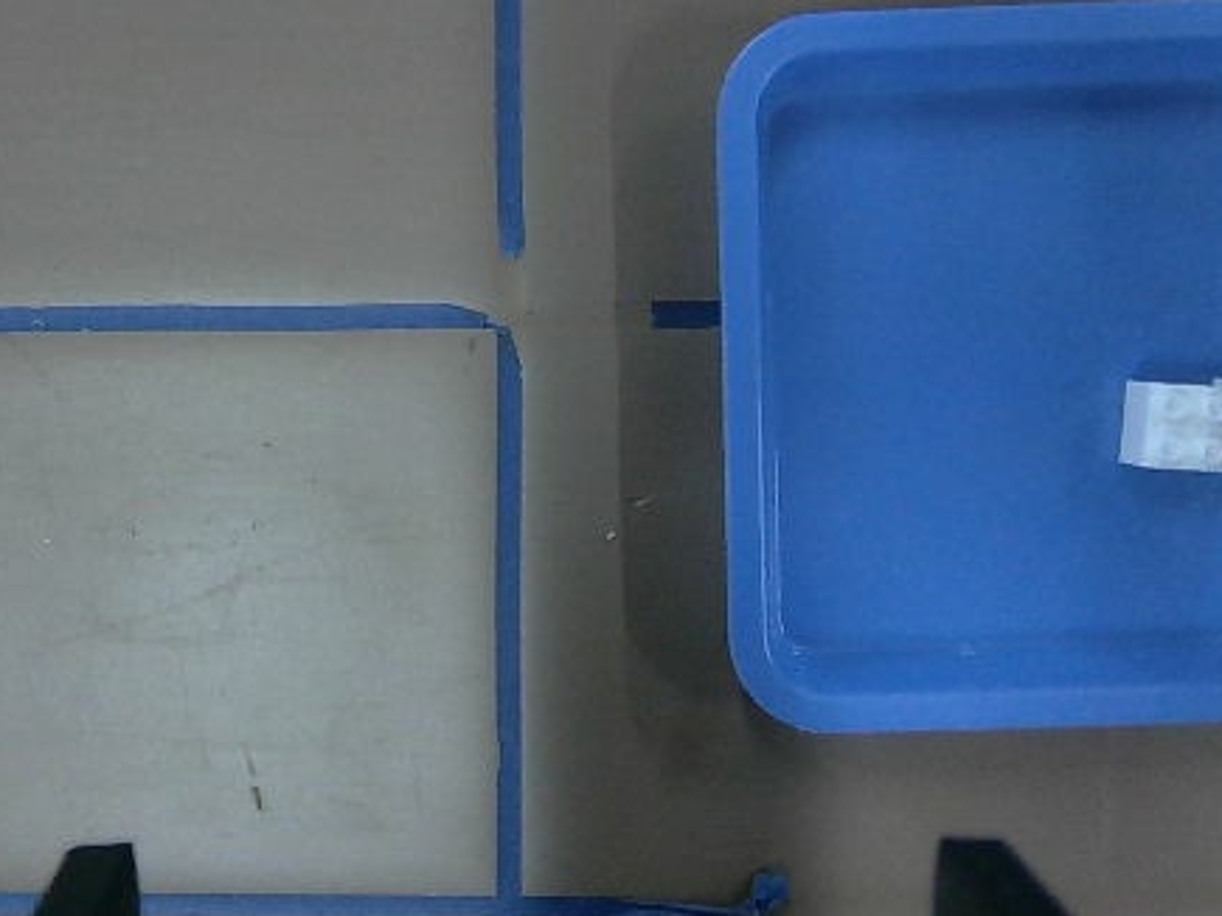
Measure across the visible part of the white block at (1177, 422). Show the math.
Physical span ~ 3.1 cm
Opposite edges: (1174, 467), (1180, 385)
Span in pixels = sqrt((1180 - 1174)**2 + (467 - 385)**2) = 82 px
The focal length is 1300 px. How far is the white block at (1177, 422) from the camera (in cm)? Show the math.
Depth = focal length * physical span / span in pixels = 1300 * 3.1 / 82 = 49.1 cm
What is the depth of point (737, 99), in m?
0.474
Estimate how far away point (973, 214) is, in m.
0.506
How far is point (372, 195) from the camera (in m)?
0.515
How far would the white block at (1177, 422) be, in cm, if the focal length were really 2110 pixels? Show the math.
Depth = focal length * physical span / span in pixels = 2110 * 3.1 / 82 = 79.8 cm
